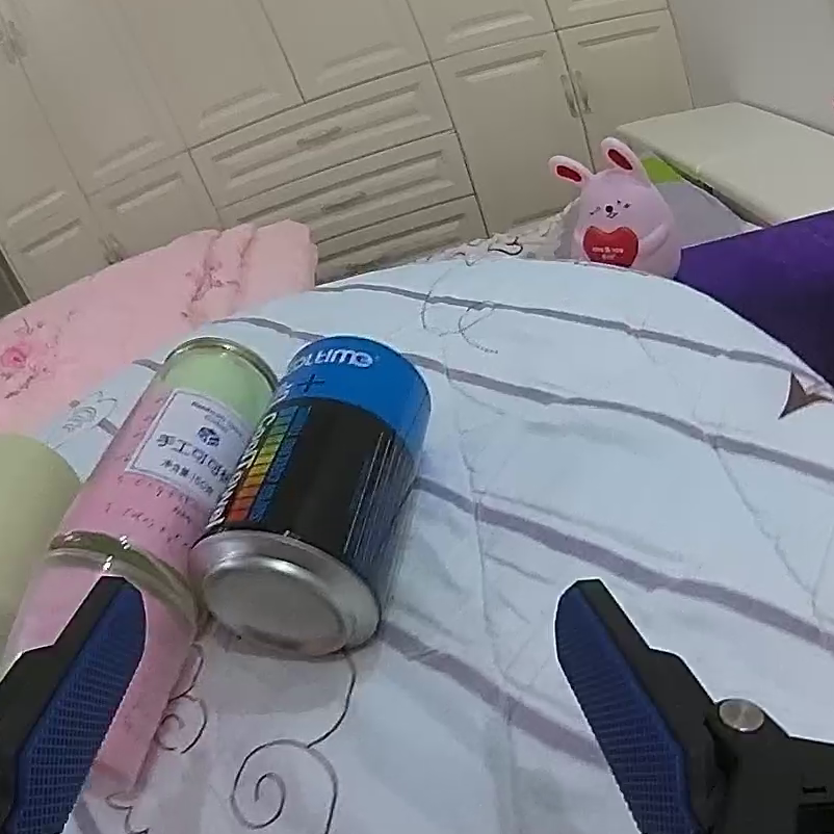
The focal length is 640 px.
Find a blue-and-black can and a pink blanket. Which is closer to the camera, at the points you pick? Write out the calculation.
Blue-and-black can: at (291, 561), depth ≈ 17.9 cm
Pink blanket: at (31, 368), depth ≈ 113.3 cm
Comparison: 17.9 < 113.3
Answer: blue-and-black can
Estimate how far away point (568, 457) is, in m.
0.238
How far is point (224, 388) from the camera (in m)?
0.279
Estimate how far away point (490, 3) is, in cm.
153.1
